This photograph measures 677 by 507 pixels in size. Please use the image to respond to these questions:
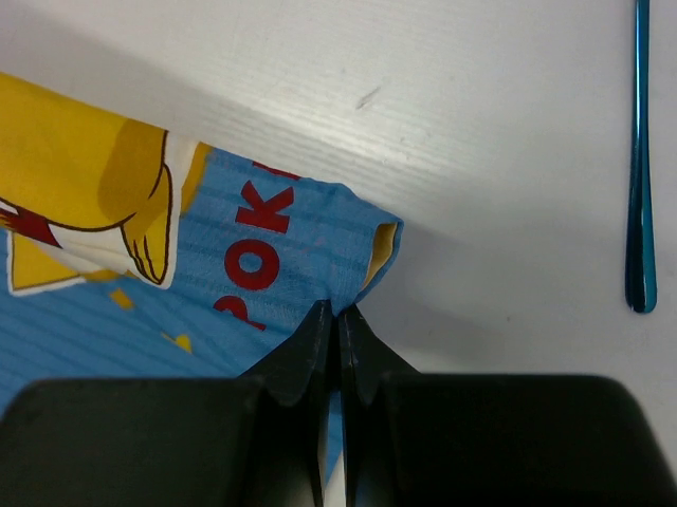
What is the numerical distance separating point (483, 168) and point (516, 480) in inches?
6.74

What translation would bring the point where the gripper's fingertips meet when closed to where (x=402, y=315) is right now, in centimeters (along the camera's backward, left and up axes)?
(-4.8, -3.2, -0.9)

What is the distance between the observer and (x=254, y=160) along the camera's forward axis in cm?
20.2

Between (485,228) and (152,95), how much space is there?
173 millimetres

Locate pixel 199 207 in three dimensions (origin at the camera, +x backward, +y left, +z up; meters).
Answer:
(-0.191, 0.062, 0.020)

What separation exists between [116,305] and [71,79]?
12.0 centimetres

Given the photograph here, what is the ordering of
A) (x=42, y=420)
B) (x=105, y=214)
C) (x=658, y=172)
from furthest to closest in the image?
(x=105, y=214)
(x=658, y=172)
(x=42, y=420)

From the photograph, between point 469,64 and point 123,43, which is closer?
point 469,64

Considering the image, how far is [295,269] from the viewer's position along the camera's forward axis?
0.588 ft

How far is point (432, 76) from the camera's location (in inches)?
7.18

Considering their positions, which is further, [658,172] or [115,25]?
[115,25]

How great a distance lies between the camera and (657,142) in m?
0.168

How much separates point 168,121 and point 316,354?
0.164 m

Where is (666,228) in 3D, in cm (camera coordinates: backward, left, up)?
(-17.1, -13.8, 1.0)

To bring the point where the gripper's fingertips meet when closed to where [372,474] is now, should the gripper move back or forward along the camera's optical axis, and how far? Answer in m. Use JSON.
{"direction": "back", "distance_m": 0.108}

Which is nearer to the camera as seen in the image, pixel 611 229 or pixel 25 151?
pixel 611 229

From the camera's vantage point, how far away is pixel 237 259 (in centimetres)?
18.7

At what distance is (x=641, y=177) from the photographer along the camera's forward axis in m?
0.170

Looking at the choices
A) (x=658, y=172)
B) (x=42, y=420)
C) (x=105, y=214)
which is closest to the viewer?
(x=42, y=420)

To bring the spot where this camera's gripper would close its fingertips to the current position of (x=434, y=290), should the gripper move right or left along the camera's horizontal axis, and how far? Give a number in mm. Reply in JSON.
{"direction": "right", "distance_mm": 46}

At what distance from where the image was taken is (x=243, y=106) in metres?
0.200

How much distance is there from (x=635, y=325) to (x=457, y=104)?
0.404 ft

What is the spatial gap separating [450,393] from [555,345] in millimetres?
180

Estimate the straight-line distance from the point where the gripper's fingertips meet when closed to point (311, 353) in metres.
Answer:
0.056

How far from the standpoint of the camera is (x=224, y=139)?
0.203m

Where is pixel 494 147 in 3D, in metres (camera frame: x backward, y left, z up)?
(-0.181, -0.070, 0.046)

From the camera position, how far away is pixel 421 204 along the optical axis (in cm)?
19.0
